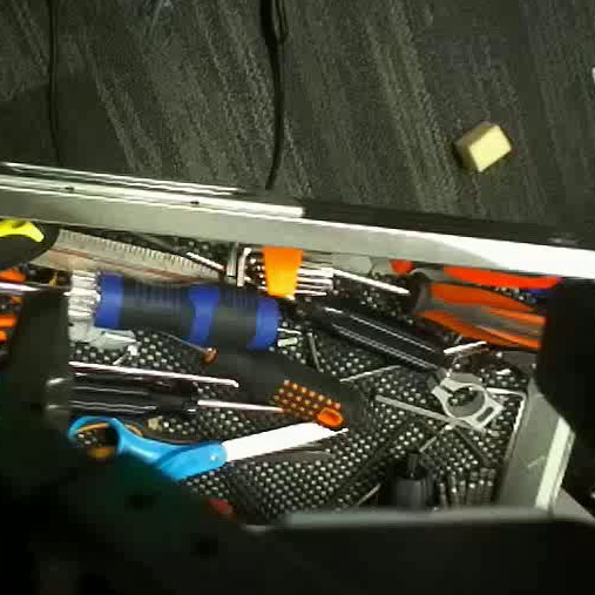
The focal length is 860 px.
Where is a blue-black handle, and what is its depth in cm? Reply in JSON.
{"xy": [186, 313], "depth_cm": 52.7}
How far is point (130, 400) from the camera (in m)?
0.56
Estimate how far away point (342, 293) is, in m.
0.57
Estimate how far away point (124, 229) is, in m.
0.47
